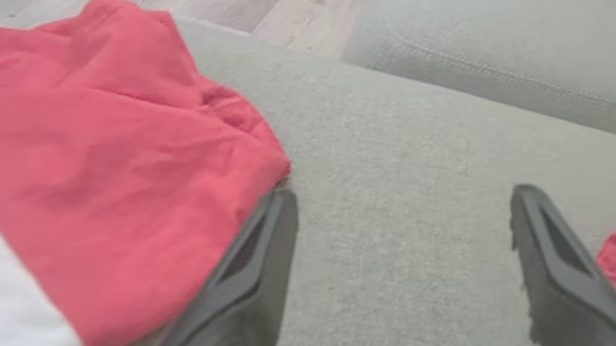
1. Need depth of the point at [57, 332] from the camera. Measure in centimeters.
18.9cm.
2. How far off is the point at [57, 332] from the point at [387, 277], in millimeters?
133mm.
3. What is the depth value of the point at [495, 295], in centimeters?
25.0cm.
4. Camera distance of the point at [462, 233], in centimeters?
28.2cm.
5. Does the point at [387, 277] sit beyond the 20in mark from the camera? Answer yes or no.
No.
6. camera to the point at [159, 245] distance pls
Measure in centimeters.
22.8cm.
